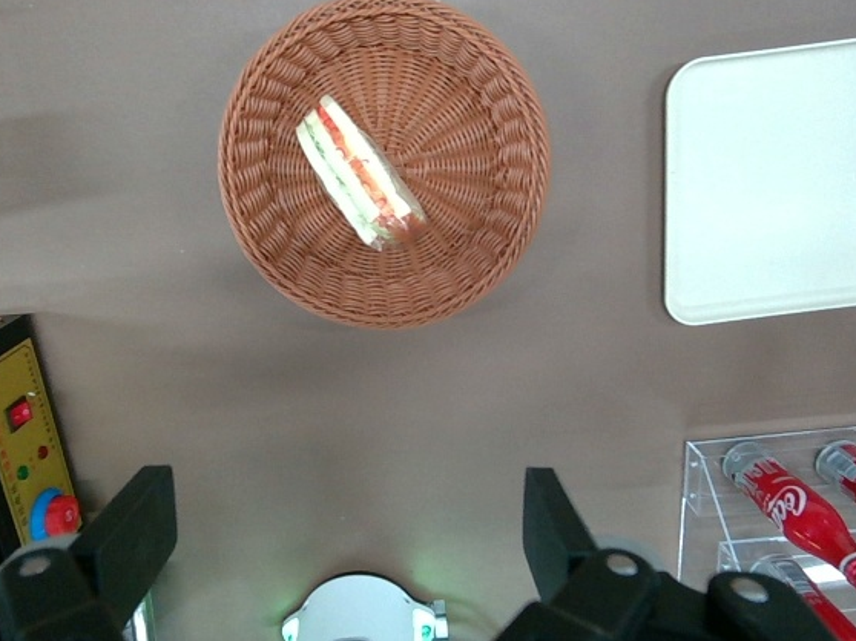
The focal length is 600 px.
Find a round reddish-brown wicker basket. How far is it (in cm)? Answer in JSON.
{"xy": [471, 109], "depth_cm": 55.3}
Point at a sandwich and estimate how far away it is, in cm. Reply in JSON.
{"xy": [361, 174], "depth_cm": 48.4}
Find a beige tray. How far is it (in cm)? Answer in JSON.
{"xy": [778, 186], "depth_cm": 59.0}
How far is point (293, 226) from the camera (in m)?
0.586
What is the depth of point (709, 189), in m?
0.590
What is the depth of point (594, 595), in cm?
9.6
